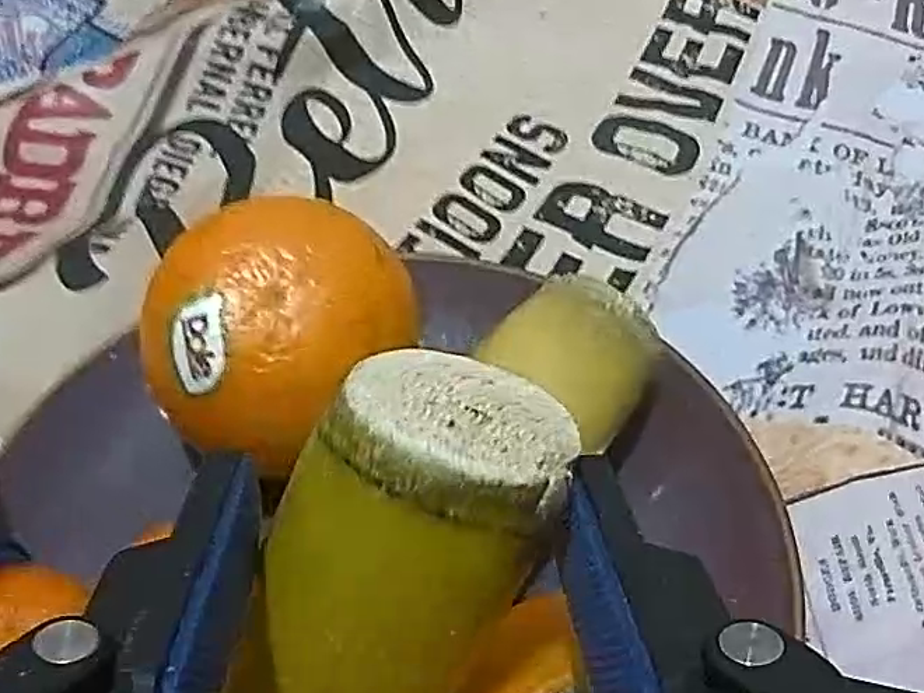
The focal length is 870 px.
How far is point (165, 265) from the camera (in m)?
0.195
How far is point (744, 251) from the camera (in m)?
0.265
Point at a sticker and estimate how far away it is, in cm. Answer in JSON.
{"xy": [193, 336], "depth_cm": 18.0}
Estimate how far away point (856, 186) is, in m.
0.282
